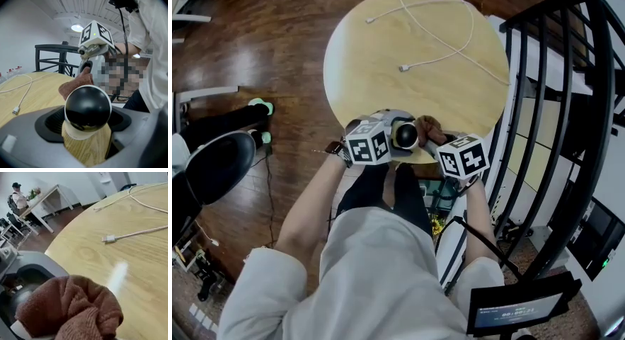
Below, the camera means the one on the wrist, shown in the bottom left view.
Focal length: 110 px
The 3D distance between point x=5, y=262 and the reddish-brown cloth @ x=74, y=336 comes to 0.12 meters.
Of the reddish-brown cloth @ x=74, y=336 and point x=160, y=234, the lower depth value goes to the reddish-brown cloth @ x=74, y=336.
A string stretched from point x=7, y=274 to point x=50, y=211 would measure 3.58 meters.
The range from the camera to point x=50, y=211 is 3.32 meters.
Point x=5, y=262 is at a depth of 0.13 meters.
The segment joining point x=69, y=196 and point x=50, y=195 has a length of 0.59 meters.
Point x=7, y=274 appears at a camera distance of 0.13 meters.
